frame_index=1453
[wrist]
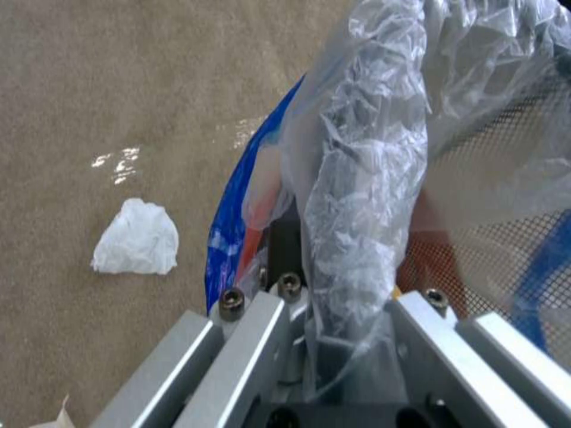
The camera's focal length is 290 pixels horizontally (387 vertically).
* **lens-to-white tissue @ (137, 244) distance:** 41.1 cm
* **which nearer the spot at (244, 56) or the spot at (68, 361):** the spot at (68, 361)
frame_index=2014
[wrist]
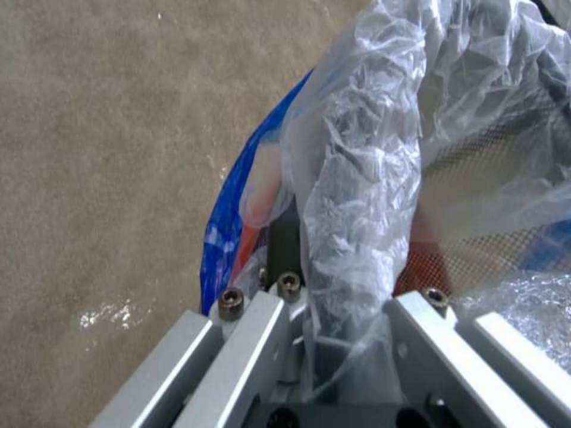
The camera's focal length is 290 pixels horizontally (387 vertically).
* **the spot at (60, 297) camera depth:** 40.0 cm
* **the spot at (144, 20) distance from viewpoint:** 64.7 cm
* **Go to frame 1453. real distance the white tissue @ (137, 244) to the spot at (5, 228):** 15.7 cm
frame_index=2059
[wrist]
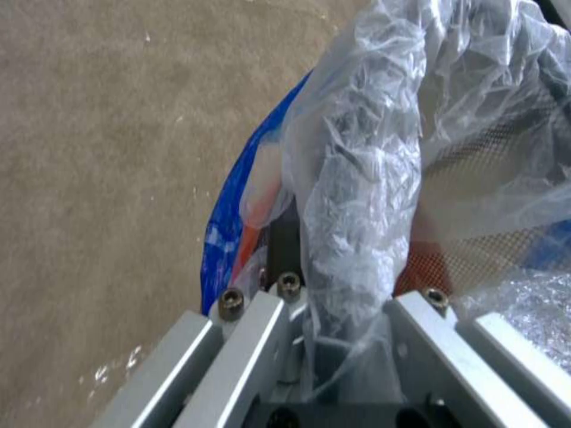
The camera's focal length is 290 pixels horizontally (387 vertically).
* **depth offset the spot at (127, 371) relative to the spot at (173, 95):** -18.5 cm
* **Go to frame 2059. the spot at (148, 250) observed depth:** 46.5 cm
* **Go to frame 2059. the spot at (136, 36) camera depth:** 58.9 cm
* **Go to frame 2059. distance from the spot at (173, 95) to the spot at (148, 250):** 25.1 cm
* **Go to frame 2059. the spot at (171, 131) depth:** 55.6 cm
